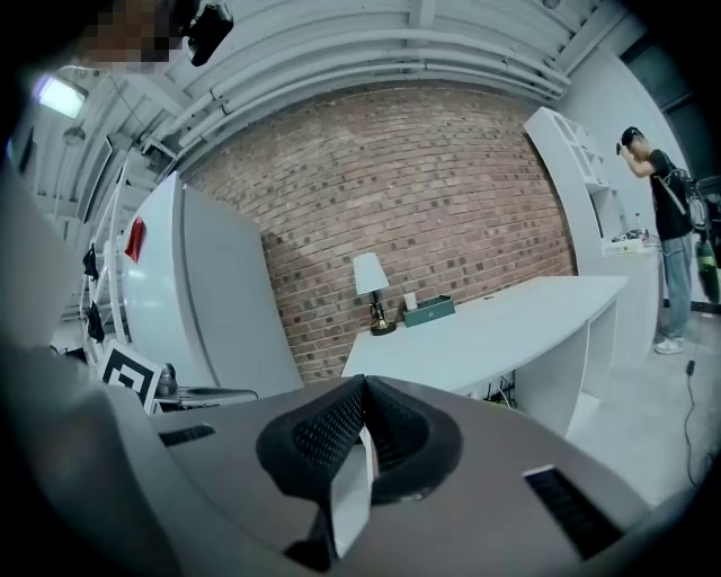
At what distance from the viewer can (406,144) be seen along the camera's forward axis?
3.028 ft

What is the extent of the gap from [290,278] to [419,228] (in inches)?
32.80

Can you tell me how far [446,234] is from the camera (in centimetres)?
93.5

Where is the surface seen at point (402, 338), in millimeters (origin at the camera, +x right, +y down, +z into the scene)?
(169, 219, 704)

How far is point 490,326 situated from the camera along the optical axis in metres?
0.541

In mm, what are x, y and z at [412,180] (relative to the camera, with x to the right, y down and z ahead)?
(308, -666, 932)

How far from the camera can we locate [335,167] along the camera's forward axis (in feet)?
3.113

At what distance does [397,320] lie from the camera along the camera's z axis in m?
0.964

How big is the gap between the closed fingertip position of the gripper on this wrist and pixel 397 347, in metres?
0.577

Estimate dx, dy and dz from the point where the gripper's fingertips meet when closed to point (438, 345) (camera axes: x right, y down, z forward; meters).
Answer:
(0.270, 0.148, 0.442)

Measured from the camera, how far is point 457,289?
0.943 m

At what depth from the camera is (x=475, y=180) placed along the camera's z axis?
0.910 metres

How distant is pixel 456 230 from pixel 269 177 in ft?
4.235

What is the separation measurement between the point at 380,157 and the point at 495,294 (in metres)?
1.123

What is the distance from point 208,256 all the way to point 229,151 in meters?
1.277

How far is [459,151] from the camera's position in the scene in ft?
2.972

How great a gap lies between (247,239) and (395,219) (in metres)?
0.833

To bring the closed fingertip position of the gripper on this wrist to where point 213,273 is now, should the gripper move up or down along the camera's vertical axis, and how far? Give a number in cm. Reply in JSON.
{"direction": "up", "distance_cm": 10.8}

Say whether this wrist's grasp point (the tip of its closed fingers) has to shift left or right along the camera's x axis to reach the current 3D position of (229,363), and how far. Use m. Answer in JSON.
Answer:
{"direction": "left", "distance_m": 0.467}

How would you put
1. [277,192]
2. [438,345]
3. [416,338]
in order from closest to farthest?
[438,345], [416,338], [277,192]

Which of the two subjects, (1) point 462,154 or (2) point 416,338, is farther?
(1) point 462,154

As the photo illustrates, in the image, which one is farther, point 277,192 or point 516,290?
point 277,192

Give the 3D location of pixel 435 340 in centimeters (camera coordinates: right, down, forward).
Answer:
(27.0, 19.9, 59.3)

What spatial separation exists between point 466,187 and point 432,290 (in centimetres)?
72.7

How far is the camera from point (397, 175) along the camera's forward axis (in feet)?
3.067

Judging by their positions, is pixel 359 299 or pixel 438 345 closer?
pixel 438 345

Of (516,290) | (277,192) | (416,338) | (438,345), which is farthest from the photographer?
(277,192)
